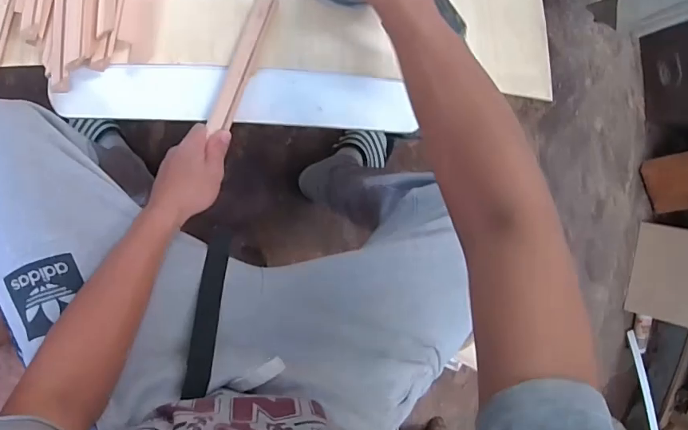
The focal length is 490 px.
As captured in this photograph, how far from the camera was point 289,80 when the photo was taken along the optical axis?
0.606 metres

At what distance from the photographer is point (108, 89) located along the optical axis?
1.709 ft

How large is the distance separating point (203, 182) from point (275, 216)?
527 millimetres

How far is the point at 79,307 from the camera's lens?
37.7cm

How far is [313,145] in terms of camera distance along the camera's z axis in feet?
3.532

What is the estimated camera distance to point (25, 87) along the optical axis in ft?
2.847

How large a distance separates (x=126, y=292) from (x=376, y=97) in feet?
1.372

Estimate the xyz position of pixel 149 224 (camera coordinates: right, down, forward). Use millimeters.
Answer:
(-189, 9, 452)

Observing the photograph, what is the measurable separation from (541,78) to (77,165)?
70.4 cm

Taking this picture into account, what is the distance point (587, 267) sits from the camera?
1513mm

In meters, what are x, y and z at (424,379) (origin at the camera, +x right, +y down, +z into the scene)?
(0.104, 0.188, 0.552)

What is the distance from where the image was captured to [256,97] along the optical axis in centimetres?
58.2

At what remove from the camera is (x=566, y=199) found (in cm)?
141.6

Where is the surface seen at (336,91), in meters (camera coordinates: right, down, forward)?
(-0.005, -0.161, 0.637)

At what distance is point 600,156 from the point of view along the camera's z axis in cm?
145.9
